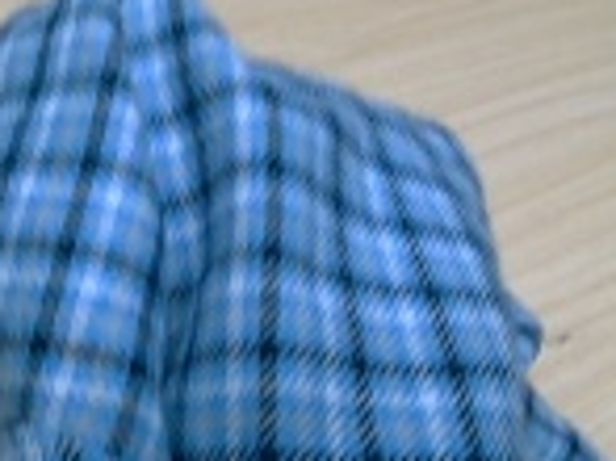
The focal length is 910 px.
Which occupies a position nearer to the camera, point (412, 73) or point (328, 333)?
point (328, 333)

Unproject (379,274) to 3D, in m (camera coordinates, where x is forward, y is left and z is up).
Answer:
(0.109, -0.008, -0.005)

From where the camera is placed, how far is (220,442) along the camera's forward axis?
0.302ft

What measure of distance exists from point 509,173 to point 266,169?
18.4 centimetres

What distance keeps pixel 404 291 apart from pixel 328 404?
0.78 inches

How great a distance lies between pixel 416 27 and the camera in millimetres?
325

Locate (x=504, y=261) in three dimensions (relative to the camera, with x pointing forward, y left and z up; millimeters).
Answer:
(250, -51, -9)

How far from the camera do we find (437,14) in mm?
333

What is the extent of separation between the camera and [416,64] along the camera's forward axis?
1.011 feet

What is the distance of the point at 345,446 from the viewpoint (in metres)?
0.093

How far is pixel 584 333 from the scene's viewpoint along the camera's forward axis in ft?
0.780

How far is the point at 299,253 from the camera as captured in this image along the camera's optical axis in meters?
0.101

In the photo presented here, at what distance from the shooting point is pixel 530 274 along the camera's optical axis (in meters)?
0.248

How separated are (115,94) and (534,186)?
19.0 centimetres

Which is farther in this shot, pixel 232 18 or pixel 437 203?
pixel 232 18

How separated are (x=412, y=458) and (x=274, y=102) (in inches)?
1.72

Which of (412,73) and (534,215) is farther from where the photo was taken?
(412,73)

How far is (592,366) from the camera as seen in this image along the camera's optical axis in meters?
0.231

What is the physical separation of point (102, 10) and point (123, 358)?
47 mm

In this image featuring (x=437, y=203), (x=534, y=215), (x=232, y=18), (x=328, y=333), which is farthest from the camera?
(x=232, y=18)

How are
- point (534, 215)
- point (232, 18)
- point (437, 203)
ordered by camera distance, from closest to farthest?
point (437, 203) < point (534, 215) < point (232, 18)

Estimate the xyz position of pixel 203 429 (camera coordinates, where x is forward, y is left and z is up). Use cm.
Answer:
(9.3, 1.1, -2.1)

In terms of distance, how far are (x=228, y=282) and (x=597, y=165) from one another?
0.707 ft
